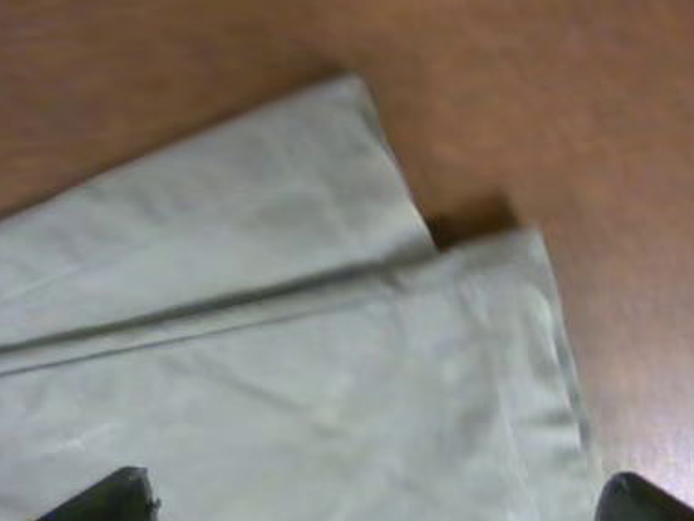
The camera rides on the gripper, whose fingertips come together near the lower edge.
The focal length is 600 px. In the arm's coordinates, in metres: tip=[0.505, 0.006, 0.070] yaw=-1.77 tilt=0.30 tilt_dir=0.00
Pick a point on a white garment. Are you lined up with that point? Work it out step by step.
White garment: pixel (340, 412)
Spot straight below the gripper: (393, 365)
Gap right in the picture ≈ -0.015 m
Gap up in the picture ≈ -0.014 m
Picture right, in the arm's axes = (cos(yaw), sin(yaw)) = (cos(-1.77), sin(-1.77)) = (-0.198, -0.980)
Picture up, in the arm's axes = (-sin(yaw), cos(yaw)) = (0.980, -0.198)
Move = gap right · picture right + gap up · picture up = -0.015 · (-0.198, -0.980) + (-0.014) · (0.980, -0.198) = (-0.011, 0.017) m
Target = tip + move = (0.505, 0.006) + (-0.011, 0.017) = (0.494, 0.023) m
Length of the move = √((-0.011)² + 0.017²) = 0.02025 m
Lined up (within 0.02 m)? 0.02025 ≥ 0.02, so no
